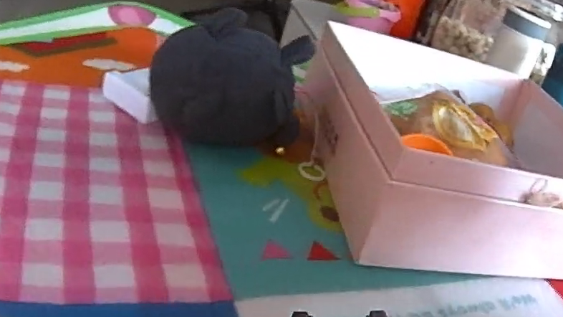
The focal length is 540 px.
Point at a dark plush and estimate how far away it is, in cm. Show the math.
Pixel: (220, 77)
Endpoints: (152, 63), (294, 90)
Apparent size = √((294 − 152)² + (90 − 63)²) = 145 px
True size ≈ 8.3 cm
Distance = focal length × true size ÷ apparent size = 540 × 8.3 ÷ 145 = 30.9 cm
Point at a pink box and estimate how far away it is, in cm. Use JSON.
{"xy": [420, 210], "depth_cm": 25.8}
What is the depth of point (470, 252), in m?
0.28
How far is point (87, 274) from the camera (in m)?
0.20
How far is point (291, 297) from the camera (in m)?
0.24
